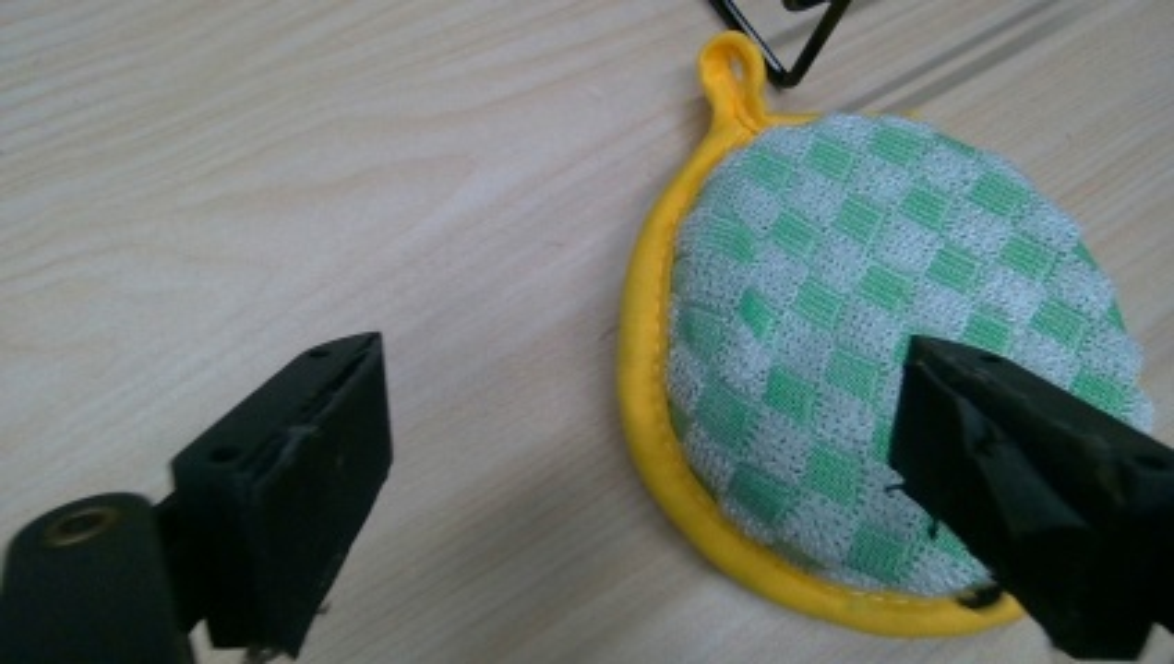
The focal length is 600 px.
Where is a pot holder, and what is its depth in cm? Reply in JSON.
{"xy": [845, 233], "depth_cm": 12.7}
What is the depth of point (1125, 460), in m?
0.060
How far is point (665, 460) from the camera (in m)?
0.128
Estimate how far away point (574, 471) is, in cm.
14.0
